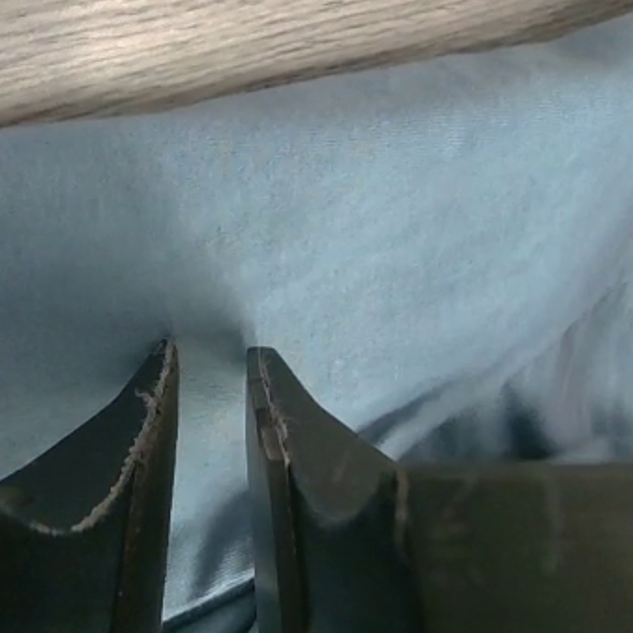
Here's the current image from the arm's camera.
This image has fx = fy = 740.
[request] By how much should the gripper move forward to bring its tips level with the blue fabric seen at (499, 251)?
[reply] 1.5 inches
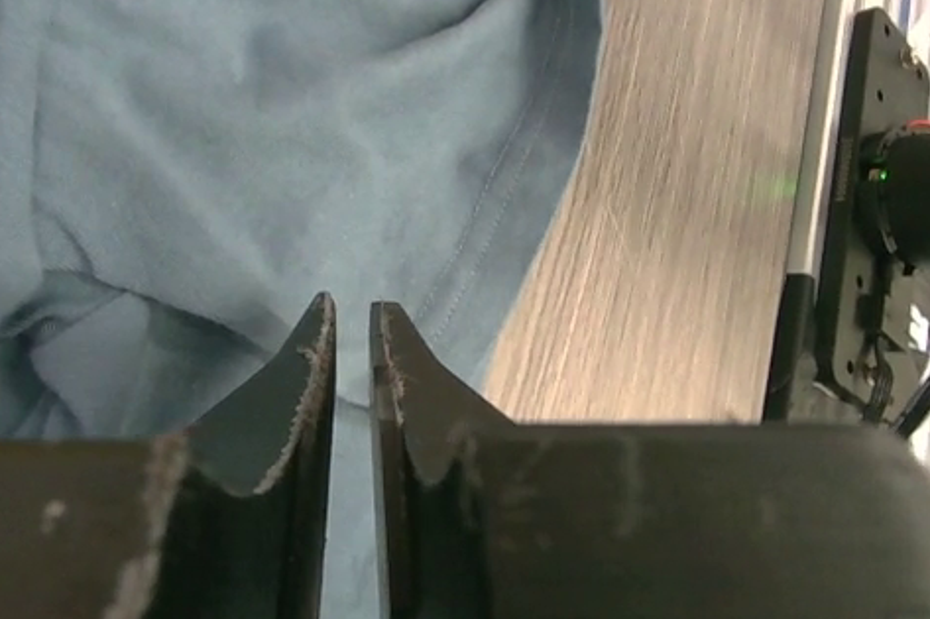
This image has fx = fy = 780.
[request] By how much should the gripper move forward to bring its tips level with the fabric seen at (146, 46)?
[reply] 1.8 inches
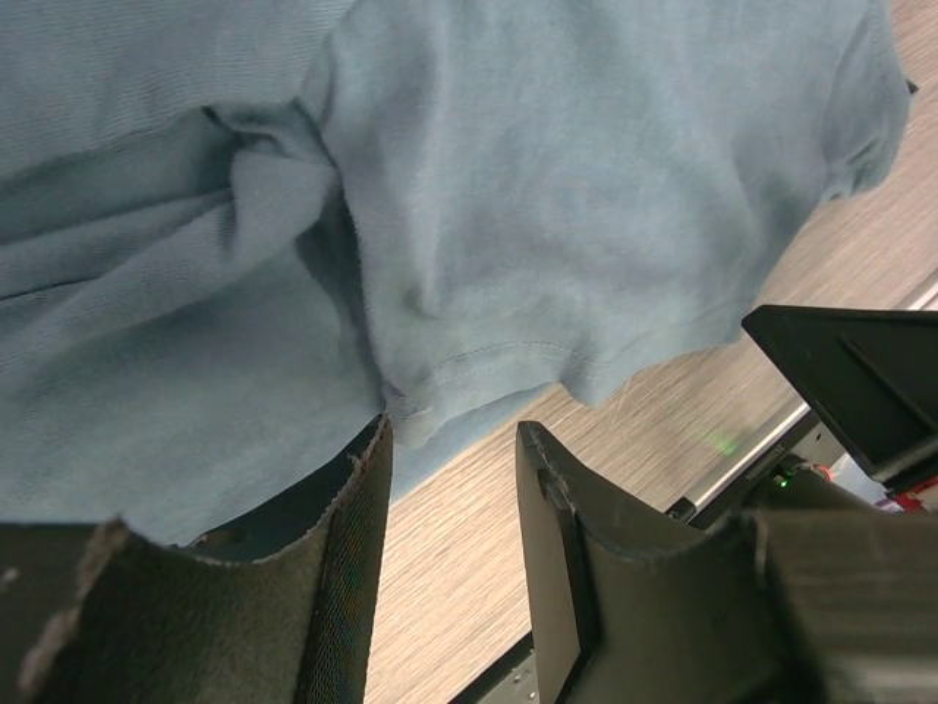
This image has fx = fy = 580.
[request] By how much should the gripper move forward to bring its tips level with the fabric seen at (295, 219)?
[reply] 0.5 inches
